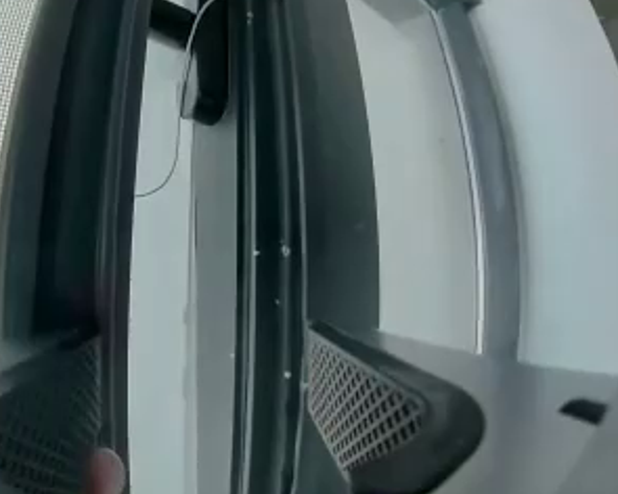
Query: which one closer to camera, the spot at pixel (x=493, y=285) or the spot at pixel (x=294, y=312)?
Result: The spot at pixel (x=294, y=312)
Query: Give me the range from the camera to the spot at pixel (x=373, y=283).
Result: 21.4 centimeters
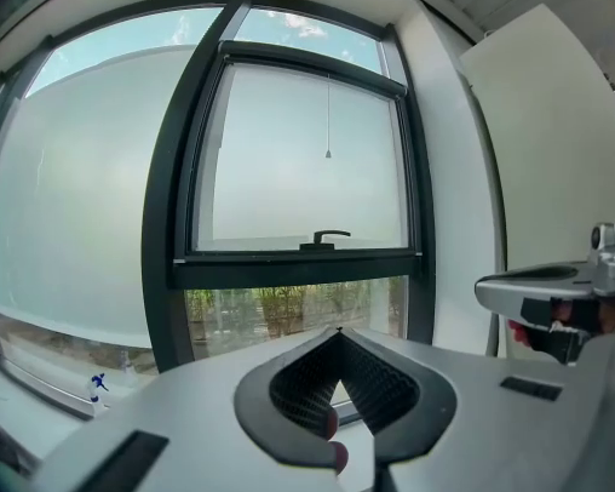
Query: which one closer to camera, the spot at pixel (x=434, y=261) or the spot at pixel (x=464, y=293)?
Result: The spot at pixel (x=464, y=293)
Query: Give me the range from the camera to the spot at pixel (x=398, y=155).
Result: 70.0 centimeters
